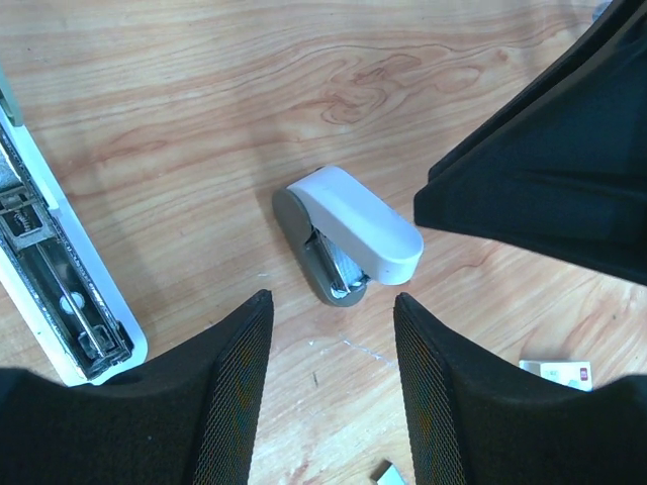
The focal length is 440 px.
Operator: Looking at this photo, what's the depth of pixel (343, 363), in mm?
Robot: 216 millimetres
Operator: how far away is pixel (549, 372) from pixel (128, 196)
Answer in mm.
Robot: 258 millimetres
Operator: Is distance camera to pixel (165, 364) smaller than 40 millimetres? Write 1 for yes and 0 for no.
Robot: 0
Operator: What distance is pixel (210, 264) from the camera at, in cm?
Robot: 18.9 centimetres
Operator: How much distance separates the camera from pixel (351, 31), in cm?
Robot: 23.8 centimetres
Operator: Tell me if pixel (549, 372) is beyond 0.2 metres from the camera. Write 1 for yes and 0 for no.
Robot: 1
